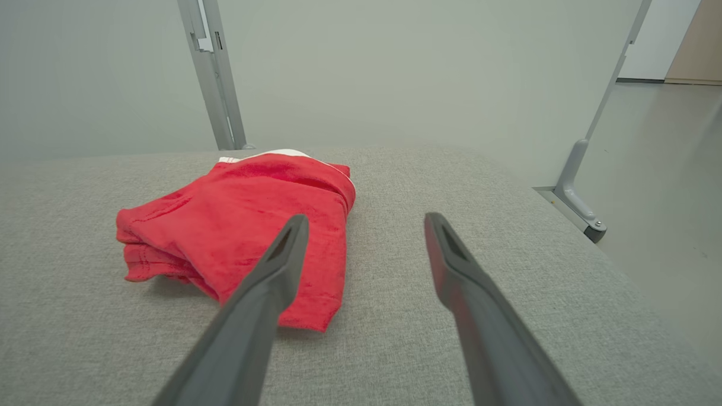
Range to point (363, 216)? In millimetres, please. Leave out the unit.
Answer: 302
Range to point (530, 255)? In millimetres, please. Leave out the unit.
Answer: 270
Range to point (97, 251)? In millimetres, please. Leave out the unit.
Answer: 245
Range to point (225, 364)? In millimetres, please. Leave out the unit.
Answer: 59
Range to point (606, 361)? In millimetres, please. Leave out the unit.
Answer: 195
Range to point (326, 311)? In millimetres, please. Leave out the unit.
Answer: 182
